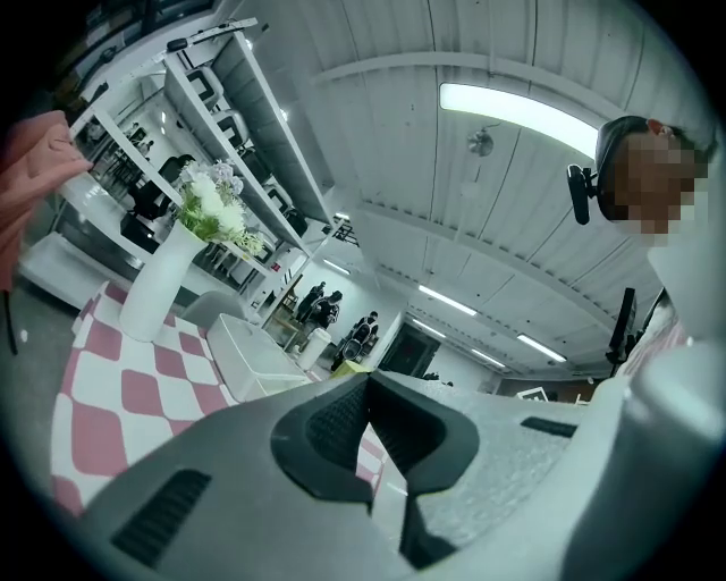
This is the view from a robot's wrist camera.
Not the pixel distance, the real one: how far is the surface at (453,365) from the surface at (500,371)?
188.7 centimetres.
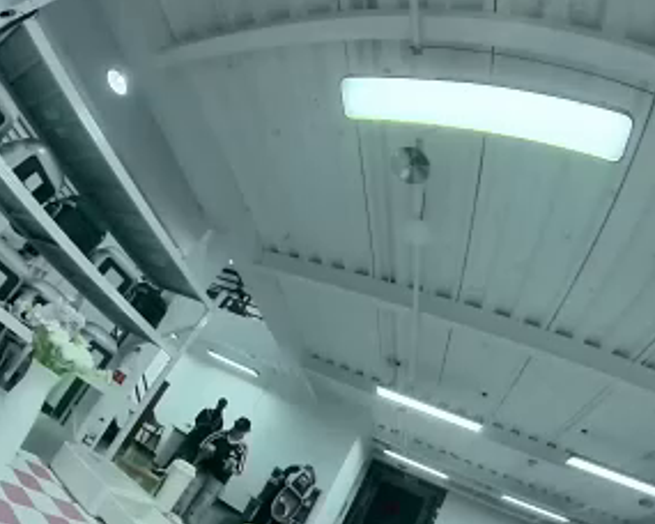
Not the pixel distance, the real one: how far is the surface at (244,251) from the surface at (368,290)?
132.3 centimetres.
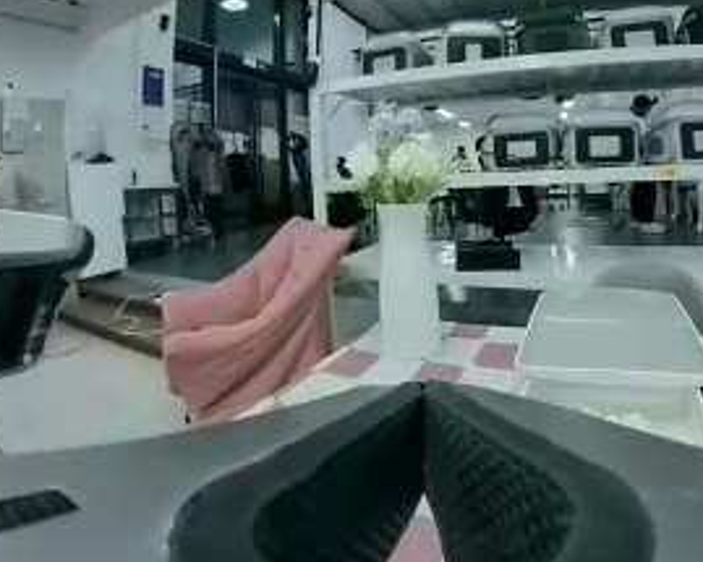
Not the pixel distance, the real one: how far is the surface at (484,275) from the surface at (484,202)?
136.9 centimetres.
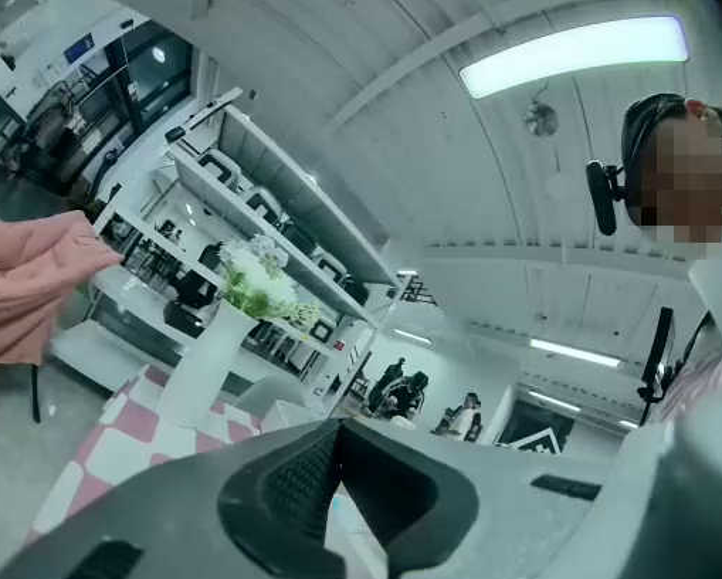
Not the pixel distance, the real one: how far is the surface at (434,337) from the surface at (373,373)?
203.8 centimetres.
